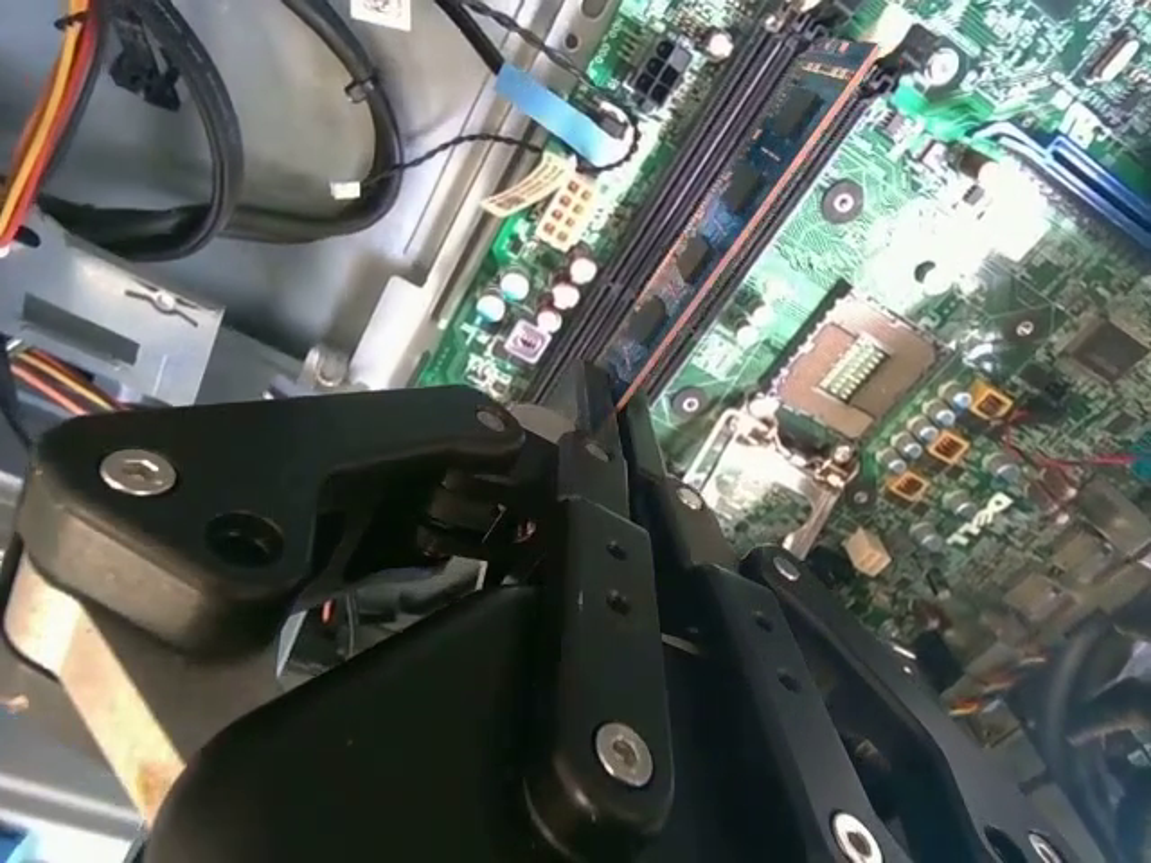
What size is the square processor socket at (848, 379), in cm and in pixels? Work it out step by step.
Physical size ≈ 3.9 cm
Edges: (818, 420), (895, 320)
Apparent size = √((895 - 818)² + (420 - 320)²) = 126 px
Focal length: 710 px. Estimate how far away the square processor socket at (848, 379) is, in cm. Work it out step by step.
Depth = focal length · physical size / apparent size = 710 · 3.9 / 126 = 22.0 cm
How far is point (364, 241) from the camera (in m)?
0.217
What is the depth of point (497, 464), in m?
0.106
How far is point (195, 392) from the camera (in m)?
0.180
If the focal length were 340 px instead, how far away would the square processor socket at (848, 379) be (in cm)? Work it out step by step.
Depth = focal length · physical size / apparent size = 340 · 3.9 / 126 = 10.5 cm
